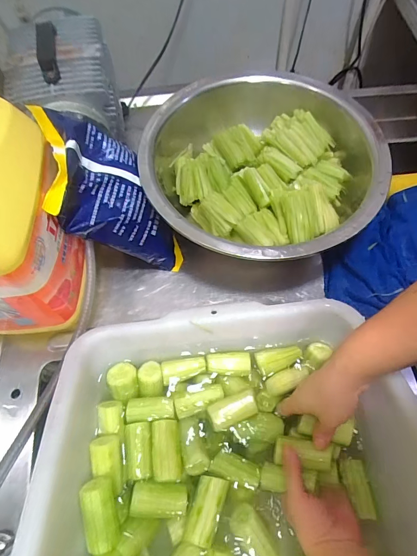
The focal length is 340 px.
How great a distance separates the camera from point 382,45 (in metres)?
0.786

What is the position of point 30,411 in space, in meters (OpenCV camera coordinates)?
(-0.222, 0.166, 0.429)

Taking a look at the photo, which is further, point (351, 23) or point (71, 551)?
point (351, 23)

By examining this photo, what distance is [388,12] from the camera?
2.372 feet

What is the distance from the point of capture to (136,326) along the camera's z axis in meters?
0.443

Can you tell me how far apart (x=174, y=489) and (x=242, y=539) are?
0.091 metres

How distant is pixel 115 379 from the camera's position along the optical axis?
447 mm

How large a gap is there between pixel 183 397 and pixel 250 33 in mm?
907

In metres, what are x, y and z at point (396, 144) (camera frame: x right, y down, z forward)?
(0.350, -0.249, 0.642)

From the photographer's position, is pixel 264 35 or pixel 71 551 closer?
pixel 71 551

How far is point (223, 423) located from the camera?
42.0cm

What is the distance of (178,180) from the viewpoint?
54.7 cm

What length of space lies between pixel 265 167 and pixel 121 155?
213mm

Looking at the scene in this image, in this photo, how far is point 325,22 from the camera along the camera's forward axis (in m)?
0.766

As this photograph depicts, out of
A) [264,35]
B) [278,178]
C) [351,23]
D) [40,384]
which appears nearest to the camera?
[40,384]

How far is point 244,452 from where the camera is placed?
425mm

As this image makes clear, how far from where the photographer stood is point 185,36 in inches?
33.54

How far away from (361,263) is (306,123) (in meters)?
0.228

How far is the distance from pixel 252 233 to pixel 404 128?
0.442 metres

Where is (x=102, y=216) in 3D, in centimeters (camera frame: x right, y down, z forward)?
(-13.3, -7.7, 42.9)

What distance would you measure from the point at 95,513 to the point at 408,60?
3.529 ft

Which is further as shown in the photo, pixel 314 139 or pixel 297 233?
pixel 314 139

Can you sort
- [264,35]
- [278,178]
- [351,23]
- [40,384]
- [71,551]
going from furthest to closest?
[264,35]
[351,23]
[278,178]
[40,384]
[71,551]
